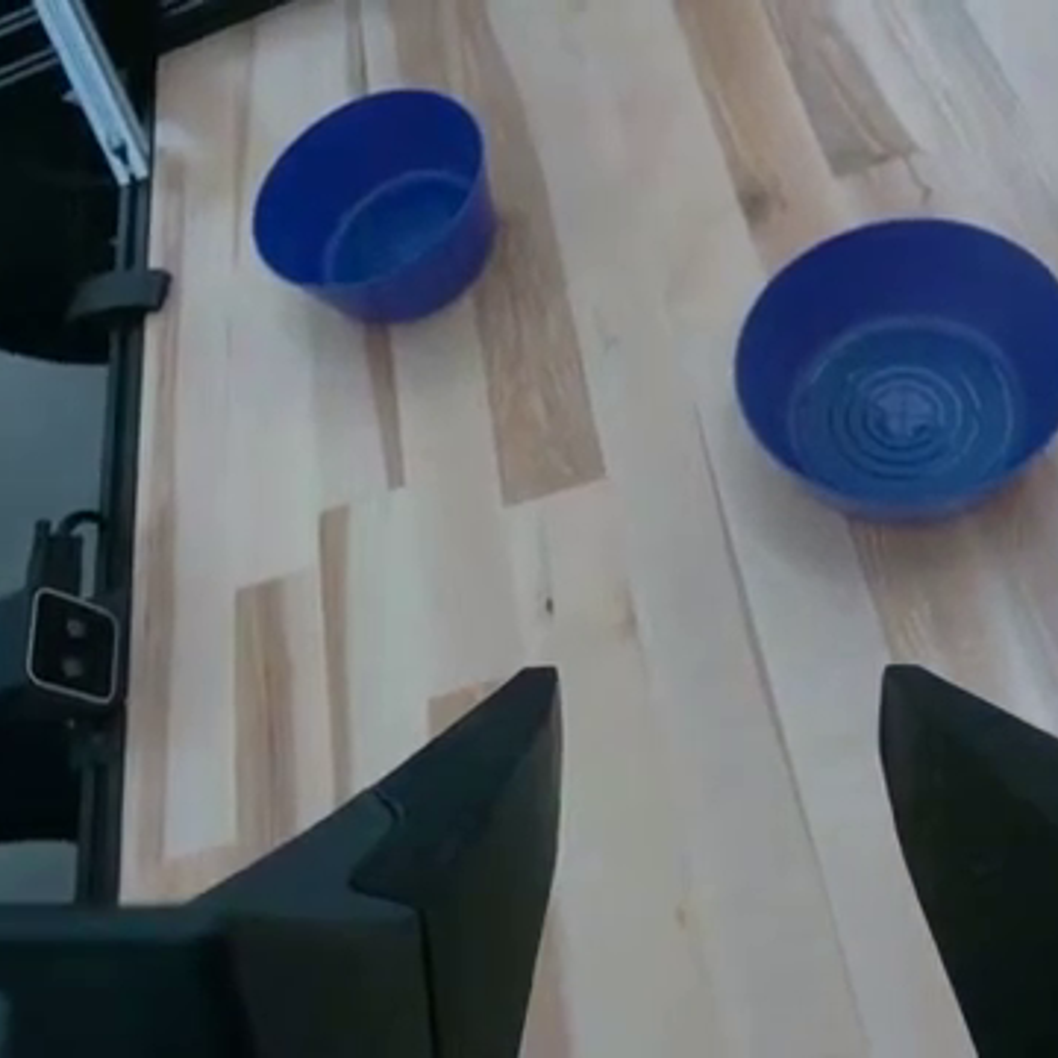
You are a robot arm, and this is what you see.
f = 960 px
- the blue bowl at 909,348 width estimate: 11.2 centimetres.
